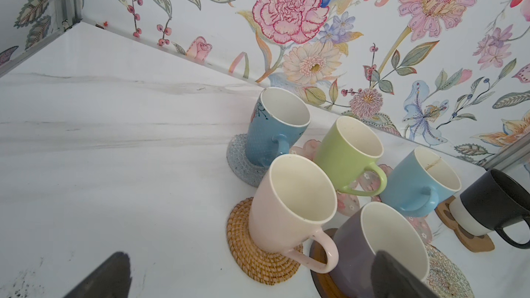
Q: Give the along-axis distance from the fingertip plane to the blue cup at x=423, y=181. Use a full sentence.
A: The axial distance from the jaws to the blue cup at x=423, y=181 is 0.248 m.
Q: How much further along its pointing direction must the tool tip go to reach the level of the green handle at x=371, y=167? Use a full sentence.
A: In the pointing direction, the distance still to close between the jaws and the green handle at x=371, y=167 is 0.241 m.
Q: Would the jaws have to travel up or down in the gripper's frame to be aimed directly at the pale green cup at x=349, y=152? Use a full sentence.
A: For pointing at the pale green cup at x=349, y=152, the required vertical shift in the end effector's frame is down.
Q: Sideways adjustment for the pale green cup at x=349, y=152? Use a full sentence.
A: The off-center distance of the pale green cup at x=349, y=152 from the gripper centerline is 0.150 m right.
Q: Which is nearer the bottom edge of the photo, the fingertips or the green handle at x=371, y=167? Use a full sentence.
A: The fingertips are nearer the bottom of the photo than the green handle at x=371, y=167.
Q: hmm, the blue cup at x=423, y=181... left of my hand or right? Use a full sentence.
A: Relative to the end effector, the blue cup at x=423, y=181 falls on the right.
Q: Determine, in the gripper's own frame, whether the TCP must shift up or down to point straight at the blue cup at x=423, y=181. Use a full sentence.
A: For pointing at the blue cup at x=423, y=181, the required vertical shift in gripper coordinates is down.
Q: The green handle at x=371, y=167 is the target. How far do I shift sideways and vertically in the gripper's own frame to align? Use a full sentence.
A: To center the green handle at x=371, y=167 on the tool axis, the gripper moves 0.183 m right and 0.131 m down.
